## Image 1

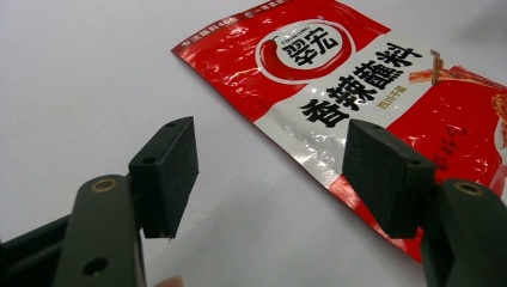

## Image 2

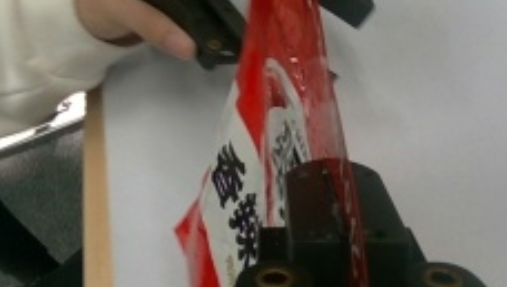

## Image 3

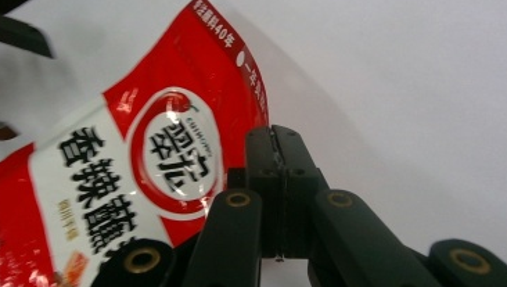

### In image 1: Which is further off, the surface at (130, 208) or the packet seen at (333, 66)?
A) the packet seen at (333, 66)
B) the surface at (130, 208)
A

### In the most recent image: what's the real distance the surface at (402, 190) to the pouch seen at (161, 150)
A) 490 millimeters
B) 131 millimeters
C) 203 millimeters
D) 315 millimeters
B

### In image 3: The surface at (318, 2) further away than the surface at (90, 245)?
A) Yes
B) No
A

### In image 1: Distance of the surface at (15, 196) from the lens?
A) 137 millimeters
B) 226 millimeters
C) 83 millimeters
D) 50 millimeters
A

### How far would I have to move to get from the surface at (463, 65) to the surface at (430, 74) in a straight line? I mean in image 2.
21 millimeters

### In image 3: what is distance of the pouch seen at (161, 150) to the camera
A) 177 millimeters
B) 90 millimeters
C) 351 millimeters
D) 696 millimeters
A

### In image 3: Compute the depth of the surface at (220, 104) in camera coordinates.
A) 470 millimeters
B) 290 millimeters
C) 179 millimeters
C

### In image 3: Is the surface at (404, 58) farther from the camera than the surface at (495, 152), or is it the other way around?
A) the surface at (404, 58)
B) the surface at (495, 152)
A

